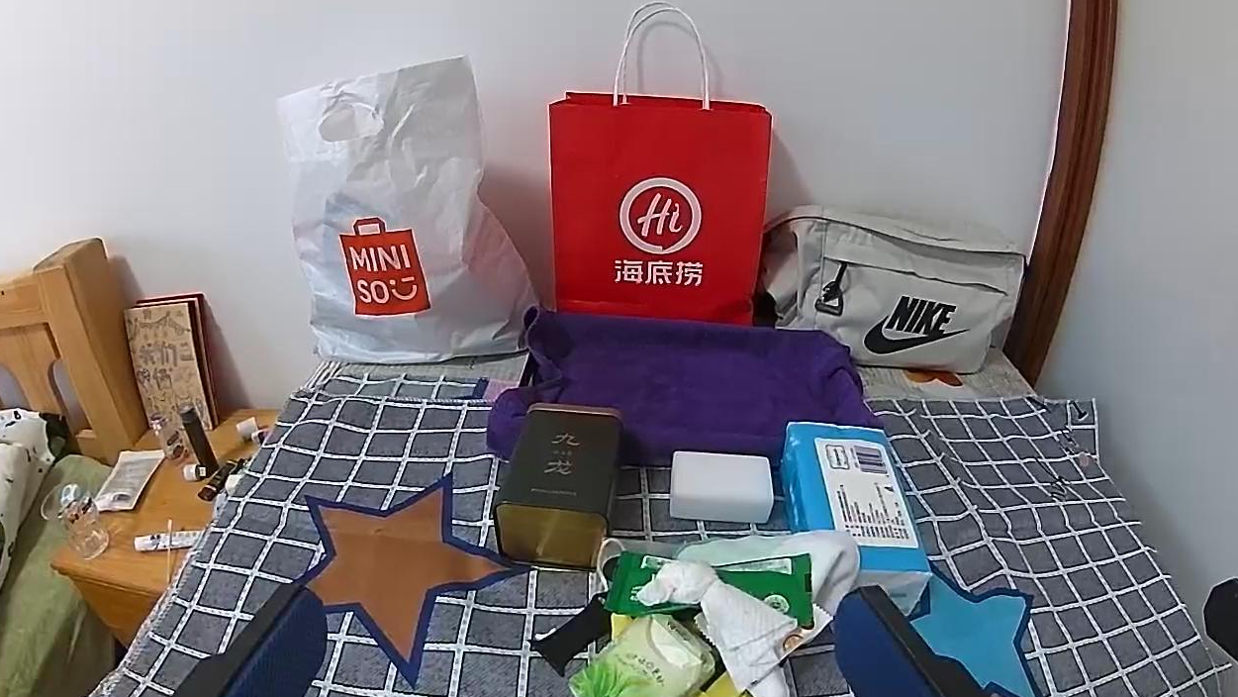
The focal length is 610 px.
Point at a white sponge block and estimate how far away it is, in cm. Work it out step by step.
Pixel: (719, 486)
Edges: (670, 485), (774, 493)
Span in the image = √((774 − 670)² + (493 − 485)²) = 104 px
Real span ≈ 8.3 cm
Depth = focal length × real span ÷ span in the image = 610 × 8.3 ÷ 104 = 48.7 cm
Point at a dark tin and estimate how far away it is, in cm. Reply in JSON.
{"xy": [559, 496], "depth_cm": 41.1}
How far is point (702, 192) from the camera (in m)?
0.592
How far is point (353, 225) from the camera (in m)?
0.541
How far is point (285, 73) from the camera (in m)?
0.618
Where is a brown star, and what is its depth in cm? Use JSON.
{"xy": [404, 571], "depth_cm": 42.6}
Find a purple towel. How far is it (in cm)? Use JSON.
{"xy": [691, 378], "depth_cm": 63.5}
